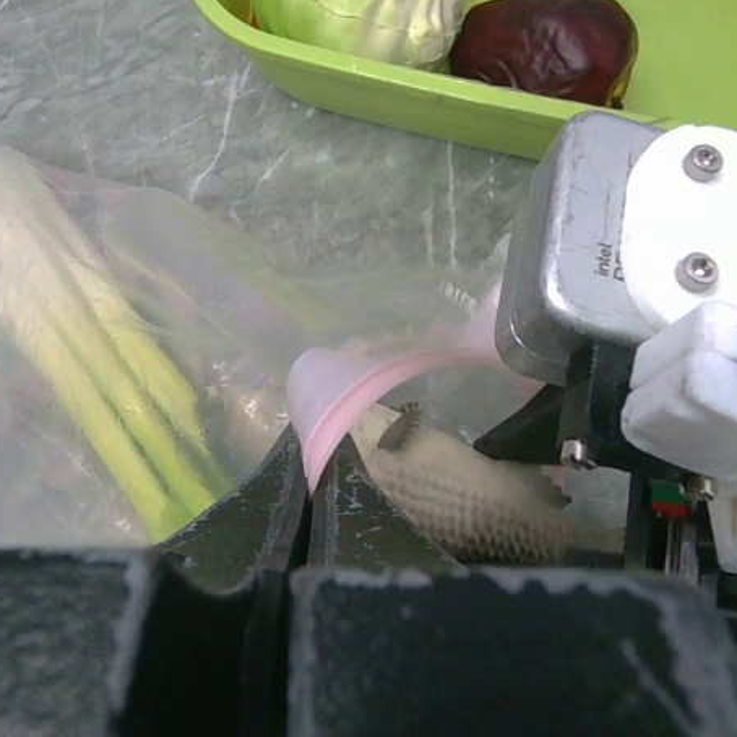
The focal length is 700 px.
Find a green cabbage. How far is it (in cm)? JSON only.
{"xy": [366, 7], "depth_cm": 30.0}
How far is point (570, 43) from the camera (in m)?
0.31
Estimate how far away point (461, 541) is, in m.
0.24
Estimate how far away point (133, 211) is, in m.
0.37
